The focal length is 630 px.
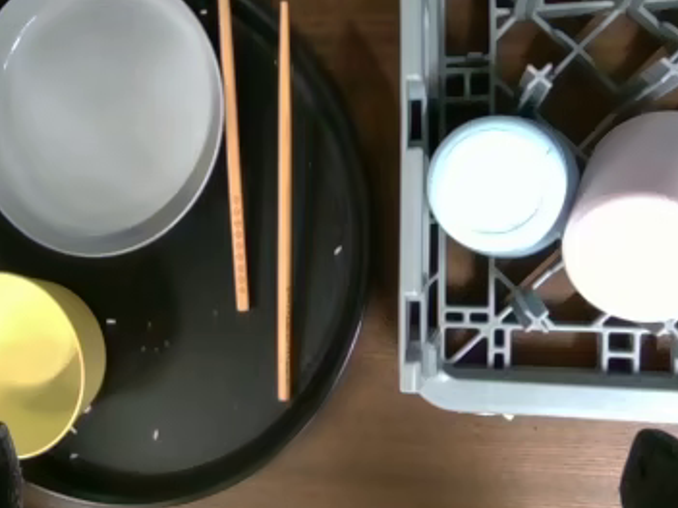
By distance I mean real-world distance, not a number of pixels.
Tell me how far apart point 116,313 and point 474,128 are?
0.276m

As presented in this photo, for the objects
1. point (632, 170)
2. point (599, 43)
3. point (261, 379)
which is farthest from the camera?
point (261, 379)

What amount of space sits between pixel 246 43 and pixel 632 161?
9.43 inches

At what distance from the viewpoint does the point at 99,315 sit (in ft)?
1.393

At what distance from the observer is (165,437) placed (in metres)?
0.421

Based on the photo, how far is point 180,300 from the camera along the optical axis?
0.412m

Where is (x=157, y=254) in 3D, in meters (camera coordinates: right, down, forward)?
(-0.121, 0.000, 0.412)

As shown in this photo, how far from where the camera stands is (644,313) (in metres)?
0.255

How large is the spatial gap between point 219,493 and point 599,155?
0.299 metres

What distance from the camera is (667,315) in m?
0.252

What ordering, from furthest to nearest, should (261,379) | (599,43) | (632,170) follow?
(261,379) → (599,43) → (632,170)

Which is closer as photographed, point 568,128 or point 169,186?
point 568,128

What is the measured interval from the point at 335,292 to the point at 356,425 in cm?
8.5

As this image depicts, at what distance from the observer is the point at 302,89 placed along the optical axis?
1.253ft

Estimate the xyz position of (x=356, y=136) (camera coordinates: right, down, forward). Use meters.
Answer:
(0.010, -0.071, 0.378)

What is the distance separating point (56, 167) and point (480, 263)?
0.944ft

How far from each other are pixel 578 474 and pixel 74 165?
0.373 m

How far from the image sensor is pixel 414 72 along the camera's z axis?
10.79 inches

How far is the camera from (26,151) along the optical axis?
42.2 centimetres

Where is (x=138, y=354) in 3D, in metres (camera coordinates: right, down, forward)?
(-0.136, 0.068, 0.421)

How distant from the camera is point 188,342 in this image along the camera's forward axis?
413 mm

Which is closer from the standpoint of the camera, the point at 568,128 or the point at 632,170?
the point at 632,170

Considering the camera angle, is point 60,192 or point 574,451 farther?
point 60,192
